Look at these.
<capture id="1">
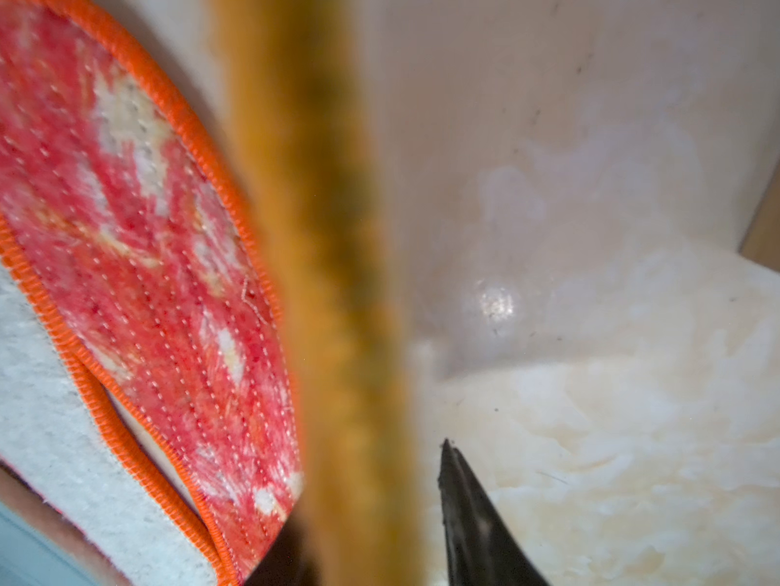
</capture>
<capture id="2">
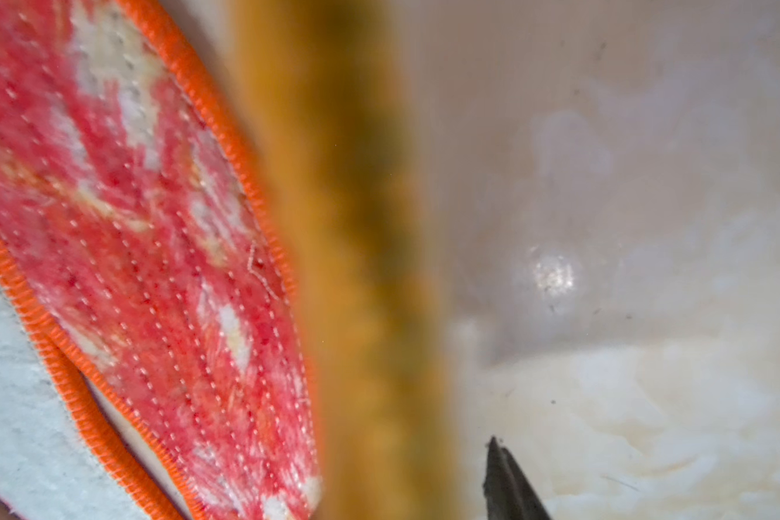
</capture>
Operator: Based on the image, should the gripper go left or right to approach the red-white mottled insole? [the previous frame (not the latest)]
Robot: Left
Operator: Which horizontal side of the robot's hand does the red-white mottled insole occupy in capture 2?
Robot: Left
